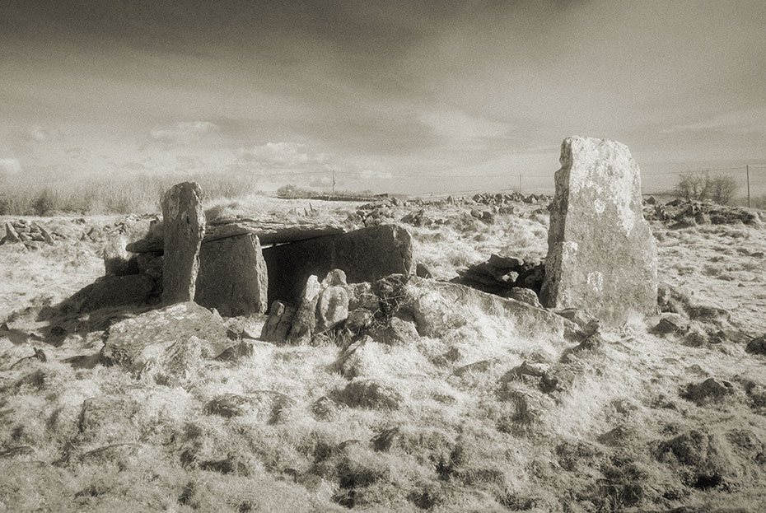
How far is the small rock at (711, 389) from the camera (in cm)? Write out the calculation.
Endpoints: (681, 395), (733, 386)
Actual size ≈ 40.3 cm
Apparent size = √((733 − 681)² + (395 − 386)²) = 53 px
Focal length ≈ 550 px
Distance from the camera = focal length × actual size ÷ apparent size = 550 × 40.3 ÷ 53 = 418.2 cm
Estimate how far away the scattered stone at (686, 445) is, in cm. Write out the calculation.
Endpoints: (658, 447), (709, 447)
Actual size ≈ 30.7 cm
Apparent size = 709 − 658 = 51 px
Distance from the camera = focal length × actual size ÷ apparent size = 550 × 30.7 ÷ 51 = 331.1 cm
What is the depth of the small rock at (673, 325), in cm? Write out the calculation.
Endpoints: (653, 327), (690, 327)
Actual size ≈ 38.8 cm
Apparent size = 690 − 653 = 37 px
Distance from the camera = focal length × actual size ÷ apparent size = 550 × 38.8 ÷ 37 = 576.8 cm
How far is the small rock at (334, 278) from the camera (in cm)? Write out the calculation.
Endpoints: (321, 283), (347, 283)
Actual size ≈ 28.4 cm
Apparent size = 347 − 321 = 26 px
Distance from the camera = focal length × actual size ÷ apparent size = 550 × 28.4 ÷ 26 = 600.8 cm
